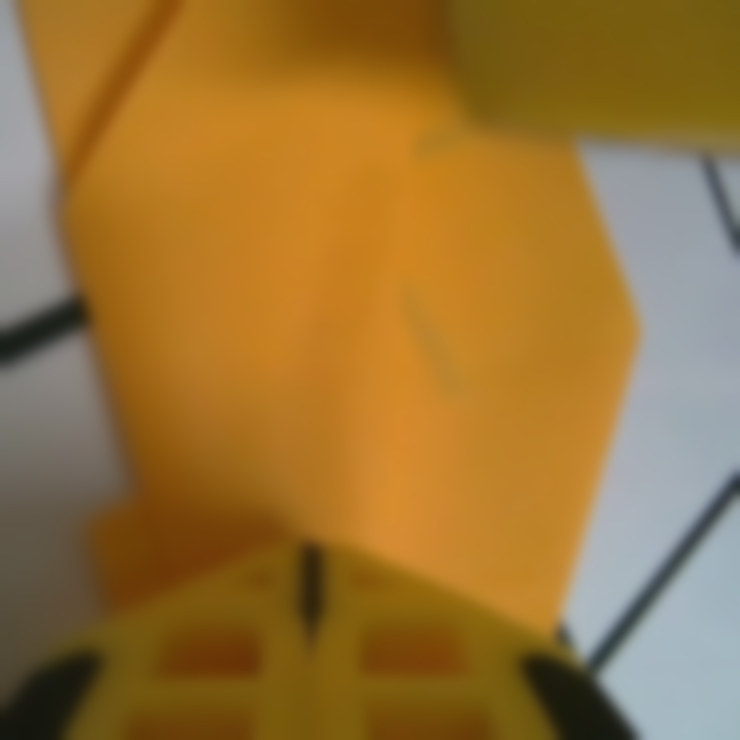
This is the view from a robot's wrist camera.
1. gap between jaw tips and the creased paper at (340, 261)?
4.7 cm
